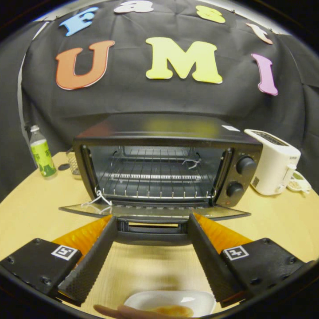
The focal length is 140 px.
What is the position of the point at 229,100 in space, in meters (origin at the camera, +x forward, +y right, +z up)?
(0.548, 0.325, 0.312)

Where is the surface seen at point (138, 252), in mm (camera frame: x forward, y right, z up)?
(191, -34, -182)

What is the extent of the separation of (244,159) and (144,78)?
1.732 ft

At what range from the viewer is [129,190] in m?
0.303

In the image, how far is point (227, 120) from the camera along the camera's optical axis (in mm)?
588

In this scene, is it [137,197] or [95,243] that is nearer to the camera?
[95,243]

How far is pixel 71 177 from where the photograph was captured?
1.320ft

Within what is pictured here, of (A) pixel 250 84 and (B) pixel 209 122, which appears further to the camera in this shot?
(A) pixel 250 84

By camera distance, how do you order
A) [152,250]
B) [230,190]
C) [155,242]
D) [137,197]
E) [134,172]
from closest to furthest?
[155,242] → [152,250] → [230,190] → [137,197] → [134,172]

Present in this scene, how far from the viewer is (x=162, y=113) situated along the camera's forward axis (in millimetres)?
560

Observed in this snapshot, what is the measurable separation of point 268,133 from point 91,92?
723 mm

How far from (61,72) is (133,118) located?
0.556 m

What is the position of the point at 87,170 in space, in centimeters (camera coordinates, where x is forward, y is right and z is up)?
(23.7, -13.1, -2.2)

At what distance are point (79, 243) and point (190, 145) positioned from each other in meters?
0.195

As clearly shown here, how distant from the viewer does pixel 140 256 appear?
0.183 m

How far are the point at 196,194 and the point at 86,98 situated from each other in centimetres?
59.9

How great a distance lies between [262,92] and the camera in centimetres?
51.0

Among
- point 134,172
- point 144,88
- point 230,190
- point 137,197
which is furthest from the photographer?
point 144,88

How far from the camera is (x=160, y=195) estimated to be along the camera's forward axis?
0.967 feet

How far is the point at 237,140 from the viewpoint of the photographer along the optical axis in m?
0.207

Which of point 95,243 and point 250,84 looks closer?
point 95,243

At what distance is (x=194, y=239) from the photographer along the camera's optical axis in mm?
109

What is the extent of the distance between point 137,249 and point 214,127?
0.993 feet
